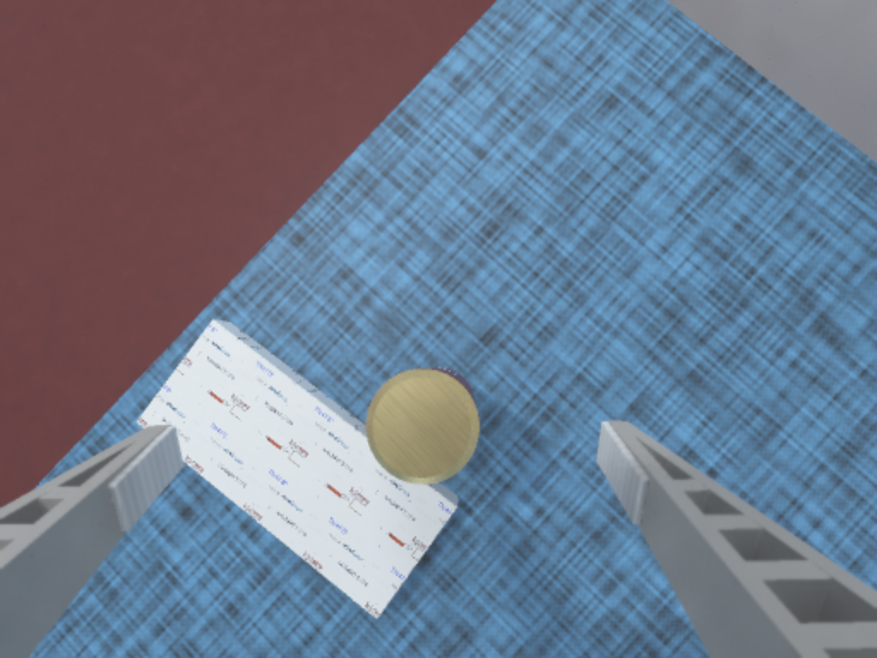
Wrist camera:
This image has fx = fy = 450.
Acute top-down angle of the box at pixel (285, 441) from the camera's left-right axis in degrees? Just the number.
36
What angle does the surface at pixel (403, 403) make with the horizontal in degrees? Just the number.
0
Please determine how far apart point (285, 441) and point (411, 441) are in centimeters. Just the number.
15.0
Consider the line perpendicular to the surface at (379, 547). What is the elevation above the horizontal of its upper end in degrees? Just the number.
90
